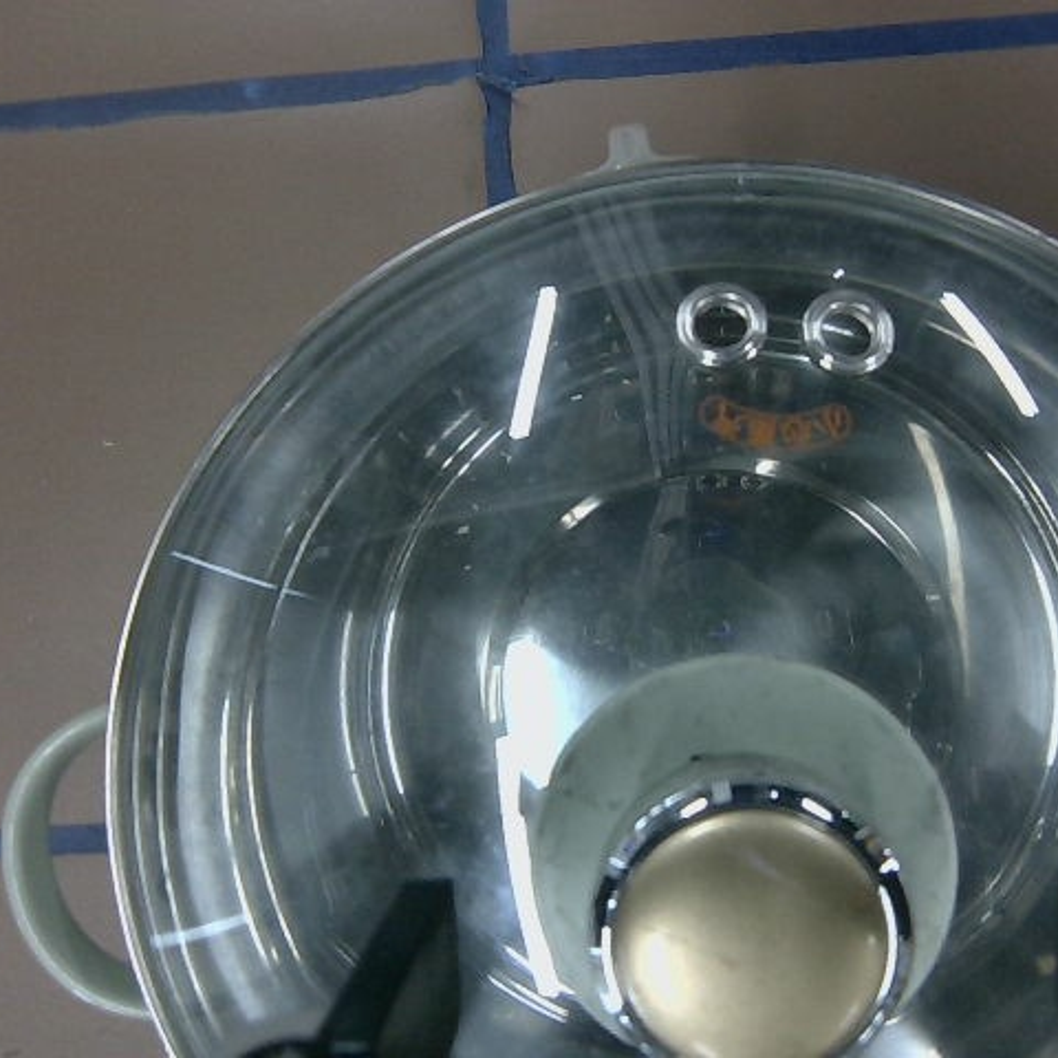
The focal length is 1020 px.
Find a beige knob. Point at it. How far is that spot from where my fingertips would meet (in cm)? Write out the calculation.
Where the fingertips would meet: at (752, 905), depth ≈ 16.0 cm
Beige knob: at (750, 937), depth ≈ 13.6 cm
Ahead = object depth − fingertip depth = 13.6 − 16.0 = -2.4 cm
Right of the fingertips ≈ -0.2 cm
Down from the fingertips ≈ -0.4 cm
Total distance = √(ahead² + right² + down²) = √((-2.4)² + (-0.2)² + (-0.4)²) = 2.4 cm
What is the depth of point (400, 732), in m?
0.231
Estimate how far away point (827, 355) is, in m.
0.210
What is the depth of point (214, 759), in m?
0.204
